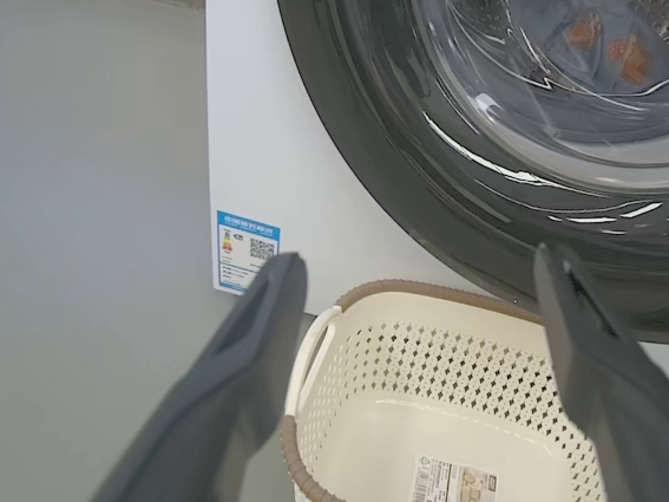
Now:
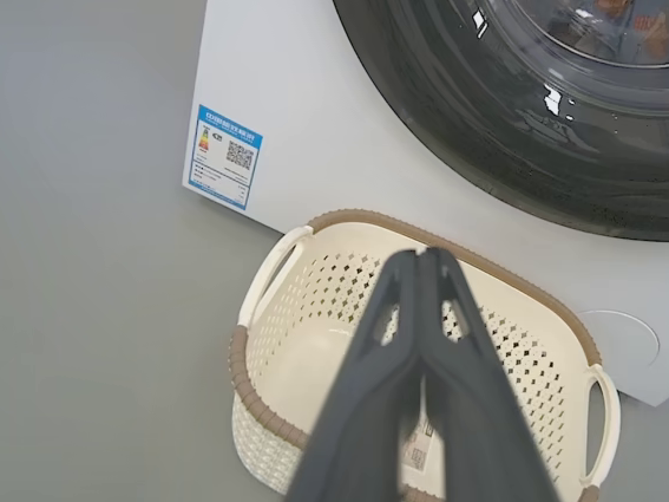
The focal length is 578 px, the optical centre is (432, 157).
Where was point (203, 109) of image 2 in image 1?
[221, 214]
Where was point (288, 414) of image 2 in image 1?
[349, 495]
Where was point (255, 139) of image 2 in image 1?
[273, 232]
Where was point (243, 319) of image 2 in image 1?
[289, 408]
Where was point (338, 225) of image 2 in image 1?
[365, 298]
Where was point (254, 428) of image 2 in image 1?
out of view
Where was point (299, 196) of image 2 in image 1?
[324, 278]
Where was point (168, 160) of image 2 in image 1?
[196, 267]
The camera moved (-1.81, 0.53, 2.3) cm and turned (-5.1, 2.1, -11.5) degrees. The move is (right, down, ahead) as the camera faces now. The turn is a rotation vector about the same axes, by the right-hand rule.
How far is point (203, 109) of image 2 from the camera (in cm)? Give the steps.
Same point in image 1: (221, 214)
Lens distortion: small
With the camera's turn undone = (221, 214) rotated by (5.1, -2.1, 11.5) degrees = (195, 117)
Parallax in x = 195 - 203 = -8 px, too small to triangulate
Depth ≈ 53.8 cm
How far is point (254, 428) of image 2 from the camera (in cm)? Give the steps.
Same point in image 1: out of view, so can't triangulate
Depth ≈ 37.0 cm
